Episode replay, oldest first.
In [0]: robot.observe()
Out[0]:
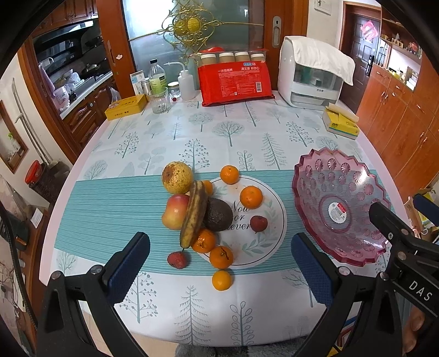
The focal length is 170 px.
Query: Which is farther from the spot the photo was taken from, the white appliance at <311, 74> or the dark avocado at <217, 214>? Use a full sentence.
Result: Between the dark avocado at <217, 214> and the white appliance at <311, 74>, the one that lies farther from the camera is the white appliance.
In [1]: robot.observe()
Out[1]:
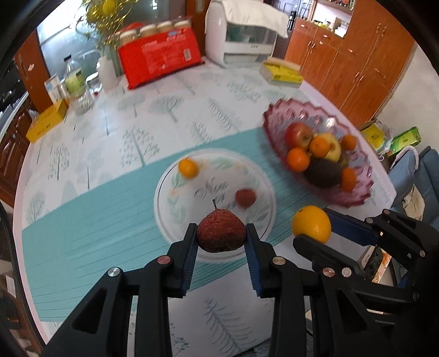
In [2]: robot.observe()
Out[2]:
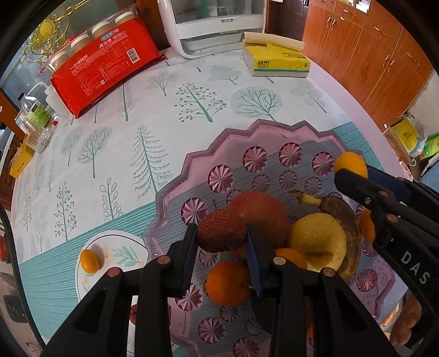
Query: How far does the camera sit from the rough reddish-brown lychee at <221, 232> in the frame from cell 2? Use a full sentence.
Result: The camera sees the rough reddish-brown lychee at <221, 232> in the frame from cell 2 at a depth of 102 mm.
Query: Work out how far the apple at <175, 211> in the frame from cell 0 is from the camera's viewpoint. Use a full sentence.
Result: Seen from the camera, the apple at <175, 211> in the frame from cell 0 lies at a depth of 277 mm.
